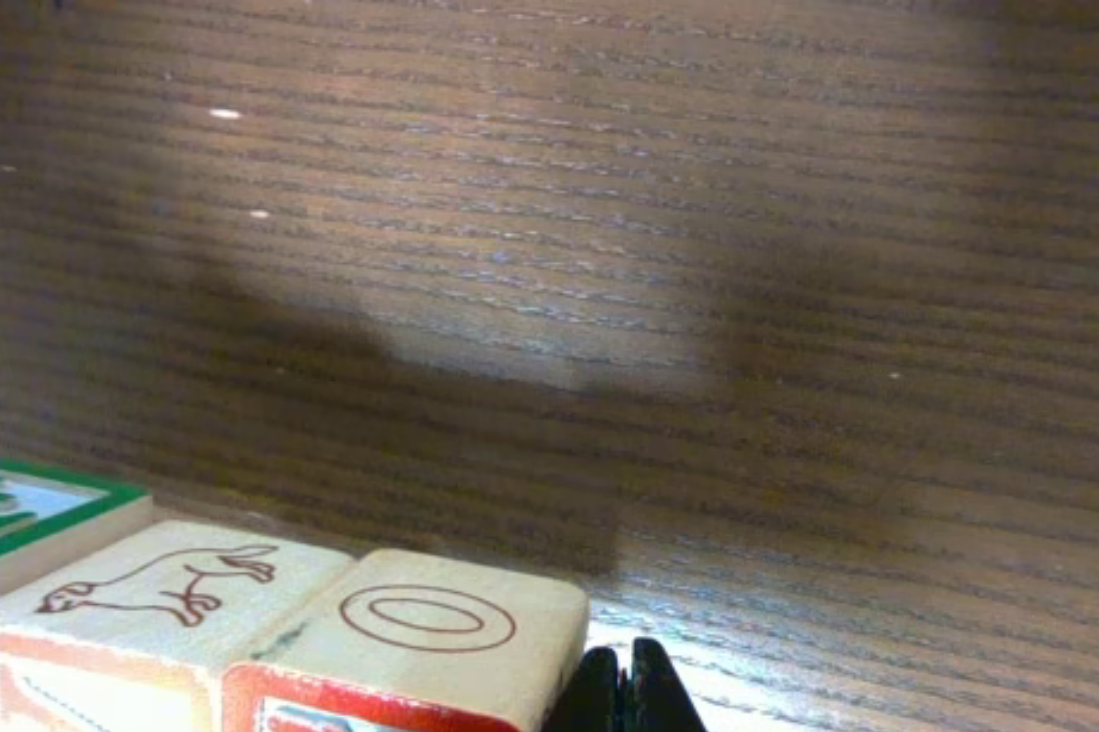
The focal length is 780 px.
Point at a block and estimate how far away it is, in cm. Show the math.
Position in the image: (389, 695)
Edge pixels: (225, 704), (549, 704)
Span in the image = 549 - 225 = 324 px
Actual span ≈ 3.2 cm
Depth = focal length · actual span / span in the image = 780 · 3.2 / 324 = 7.7 cm
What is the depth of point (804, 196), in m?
0.115
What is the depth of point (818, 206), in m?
0.115
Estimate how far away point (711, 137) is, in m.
0.117
